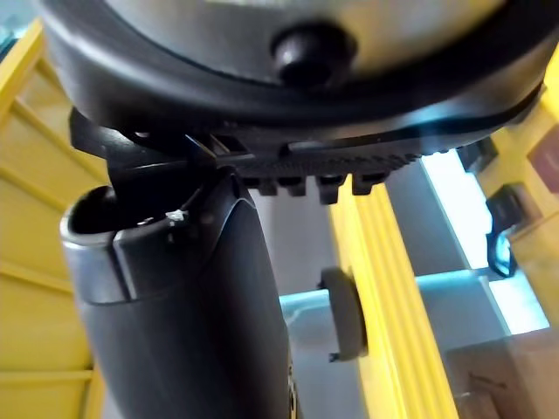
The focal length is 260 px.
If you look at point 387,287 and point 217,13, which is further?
point 387,287

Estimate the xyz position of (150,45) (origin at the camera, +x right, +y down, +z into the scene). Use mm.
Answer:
(-28, -35, 55)

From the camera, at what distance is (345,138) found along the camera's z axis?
0.067 meters

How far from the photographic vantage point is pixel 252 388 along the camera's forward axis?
0.070 metres

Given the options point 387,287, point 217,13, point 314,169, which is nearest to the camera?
point 217,13

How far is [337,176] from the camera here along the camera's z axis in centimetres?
10.2

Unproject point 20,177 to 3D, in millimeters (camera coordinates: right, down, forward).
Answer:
(-346, -47, 342)

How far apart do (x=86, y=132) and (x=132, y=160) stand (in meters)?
0.017

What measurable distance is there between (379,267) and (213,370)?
0.224m

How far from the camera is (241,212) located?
76mm

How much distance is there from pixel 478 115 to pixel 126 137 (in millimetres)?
89

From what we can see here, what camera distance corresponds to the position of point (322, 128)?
2.49 inches

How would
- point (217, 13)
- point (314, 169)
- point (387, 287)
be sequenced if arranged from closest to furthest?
point (217, 13), point (314, 169), point (387, 287)

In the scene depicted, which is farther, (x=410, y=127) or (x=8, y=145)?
(x=8, y=145)

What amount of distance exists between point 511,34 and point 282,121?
2.03 inches

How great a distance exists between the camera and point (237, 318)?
0.065 metres

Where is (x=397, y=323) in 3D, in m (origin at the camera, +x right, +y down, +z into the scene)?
(0.103, 0.101, 0.244)

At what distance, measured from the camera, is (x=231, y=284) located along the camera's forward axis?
0.064m

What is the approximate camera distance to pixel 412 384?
0.751 ft

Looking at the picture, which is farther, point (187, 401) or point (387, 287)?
point (387, 287)

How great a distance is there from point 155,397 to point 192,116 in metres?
0.065

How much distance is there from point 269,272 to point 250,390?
0.106 feet

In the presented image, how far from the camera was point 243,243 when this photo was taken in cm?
7.2
